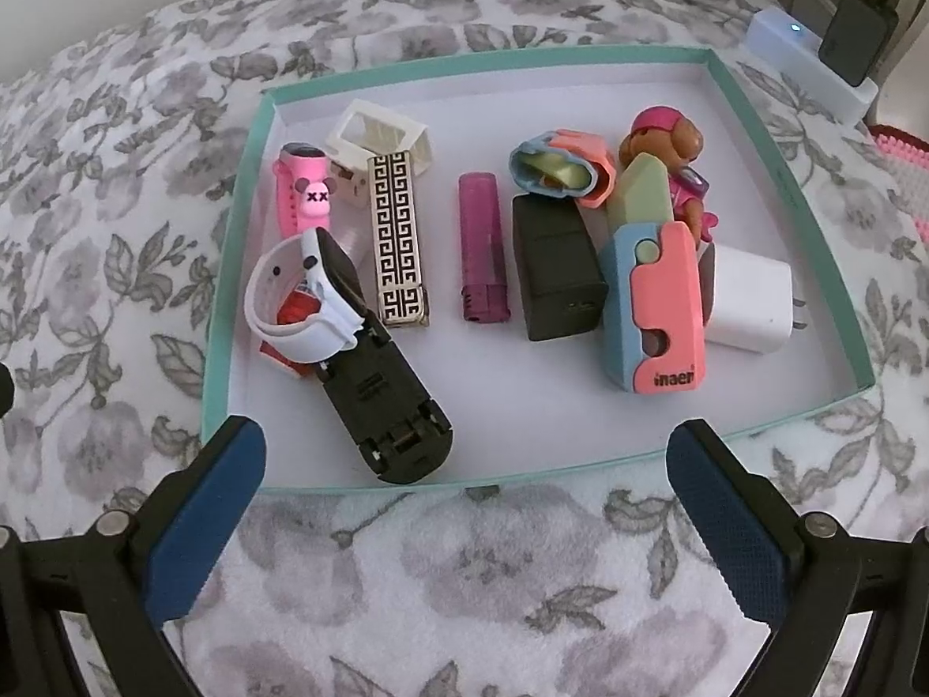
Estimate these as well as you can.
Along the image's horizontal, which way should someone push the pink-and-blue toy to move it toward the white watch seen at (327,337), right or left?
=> left
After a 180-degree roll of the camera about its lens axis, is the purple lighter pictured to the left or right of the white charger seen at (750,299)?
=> right
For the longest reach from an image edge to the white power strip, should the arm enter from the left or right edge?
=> left
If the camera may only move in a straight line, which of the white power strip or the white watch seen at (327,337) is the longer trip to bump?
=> the white power strip
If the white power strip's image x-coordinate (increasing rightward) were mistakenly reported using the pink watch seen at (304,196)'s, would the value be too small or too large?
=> too small
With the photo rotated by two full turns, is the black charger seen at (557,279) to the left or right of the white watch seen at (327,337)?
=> right
